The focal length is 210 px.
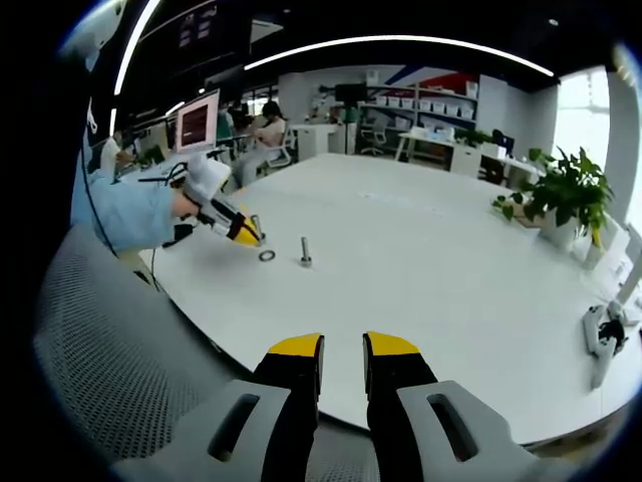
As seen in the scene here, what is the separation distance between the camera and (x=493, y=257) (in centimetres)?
41.2

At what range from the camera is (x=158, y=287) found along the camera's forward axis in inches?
13.63

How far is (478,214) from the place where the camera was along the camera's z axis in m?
0.600

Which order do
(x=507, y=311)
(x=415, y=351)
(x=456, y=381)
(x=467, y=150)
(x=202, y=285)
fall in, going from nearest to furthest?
(x=415, y=351), (x=456, y=381), (x=507, y=311), (x=202, y=285), (x=467, y=150)

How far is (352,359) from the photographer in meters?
0.246

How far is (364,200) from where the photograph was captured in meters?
0.658

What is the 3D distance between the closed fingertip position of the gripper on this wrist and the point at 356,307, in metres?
0.202

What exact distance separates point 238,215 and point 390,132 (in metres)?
5.418

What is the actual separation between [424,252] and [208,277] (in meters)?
0.462

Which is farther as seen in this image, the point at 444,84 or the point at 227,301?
the point at 444,84

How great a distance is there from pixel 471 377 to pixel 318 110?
5.588 meters

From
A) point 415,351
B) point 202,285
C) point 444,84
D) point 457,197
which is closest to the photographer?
point 415,351

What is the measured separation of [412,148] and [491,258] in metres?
4.945

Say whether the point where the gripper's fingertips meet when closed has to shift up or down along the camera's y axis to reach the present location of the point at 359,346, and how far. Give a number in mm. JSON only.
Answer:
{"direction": "down", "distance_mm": 92}

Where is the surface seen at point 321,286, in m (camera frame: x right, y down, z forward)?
(-0.026, 0.082, 0.360)

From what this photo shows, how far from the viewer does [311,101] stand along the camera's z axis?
5322mm

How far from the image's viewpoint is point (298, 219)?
22.05 inches

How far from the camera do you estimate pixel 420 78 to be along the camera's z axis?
3.978m

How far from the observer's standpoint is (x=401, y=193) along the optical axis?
0.717 metres

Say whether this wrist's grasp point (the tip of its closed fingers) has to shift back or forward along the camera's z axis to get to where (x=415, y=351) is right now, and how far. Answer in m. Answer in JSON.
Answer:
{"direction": "back", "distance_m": 0.046}

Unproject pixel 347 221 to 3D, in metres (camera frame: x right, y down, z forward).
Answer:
(0.028, -0.046, 0.546)

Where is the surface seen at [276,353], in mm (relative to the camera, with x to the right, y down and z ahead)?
(-27, 51, 81)

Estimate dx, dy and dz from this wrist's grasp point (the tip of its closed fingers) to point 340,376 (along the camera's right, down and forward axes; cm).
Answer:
(-0.6, 11.7, 9.9)

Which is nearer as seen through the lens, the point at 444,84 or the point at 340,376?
the point at 340,376

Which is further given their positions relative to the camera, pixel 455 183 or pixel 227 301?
pixel 455 183

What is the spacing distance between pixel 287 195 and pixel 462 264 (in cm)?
57.5

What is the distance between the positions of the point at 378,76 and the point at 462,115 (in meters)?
2.463
